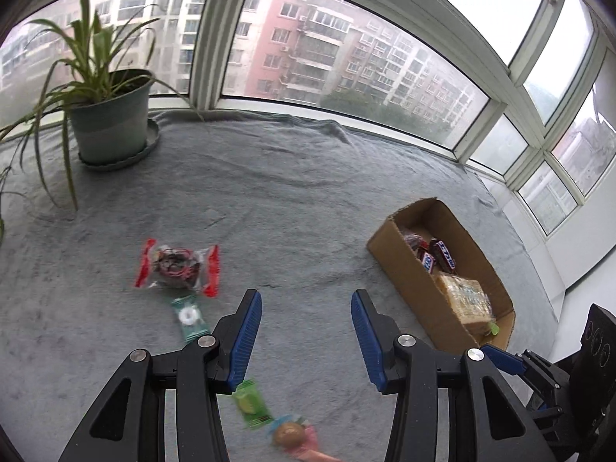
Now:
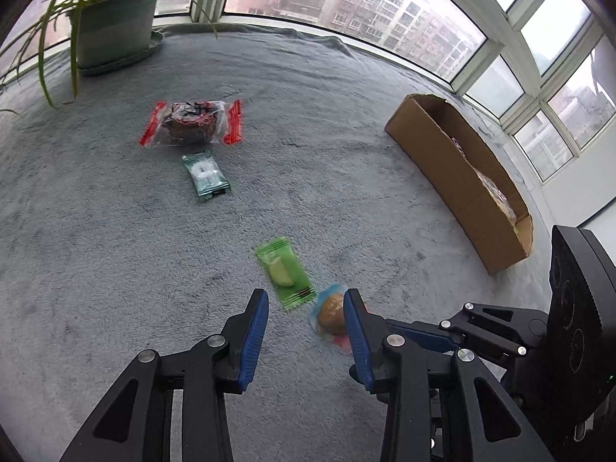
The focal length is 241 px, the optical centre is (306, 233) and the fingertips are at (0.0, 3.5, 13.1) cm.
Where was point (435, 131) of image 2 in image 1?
[410, 257]
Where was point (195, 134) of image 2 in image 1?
[180, 282]
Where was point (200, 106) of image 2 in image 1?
[183, 256]
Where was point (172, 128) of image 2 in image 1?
[161, 274]
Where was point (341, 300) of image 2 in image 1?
[290, 428]
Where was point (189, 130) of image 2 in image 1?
[174, 280]
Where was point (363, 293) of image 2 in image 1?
[313, 419]
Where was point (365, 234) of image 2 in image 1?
[323, 371]
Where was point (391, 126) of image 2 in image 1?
[372, 244]
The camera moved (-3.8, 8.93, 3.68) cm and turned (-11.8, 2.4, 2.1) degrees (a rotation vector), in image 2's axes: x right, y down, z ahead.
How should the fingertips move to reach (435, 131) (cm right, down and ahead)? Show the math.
In image 1: (410, 257)
Lens distortion: too large to triangulate
Depth ≈ 23.4 cm
Right of the camera ≈ 15.1 cm
Down from the camera ≈ -11.9 cm
Offset = (right, down, depth) - fingertips = (15.1, -11.9, 23.4) - (0.0, 3.5, 13.1) = (15.1, -15.4, 10.3) cm
Would the fingertips close on that exact spot? no
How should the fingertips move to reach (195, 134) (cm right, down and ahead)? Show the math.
In image 1: (180, 282)
Lens distortion: too large to triangulate
Depth ≈ 16.5 cm
Right of the camera ≈ -8.9 cm
Down from the camera ≈ -7.9 cm
Offset = (right, down, depth) - fingertips = (-8.9, -7.9, 16.5) - (0.0, 3.5, 13.1) = (-8.9, -11.4, 3.4) cm
Would the fingertips close on that exact spot? no
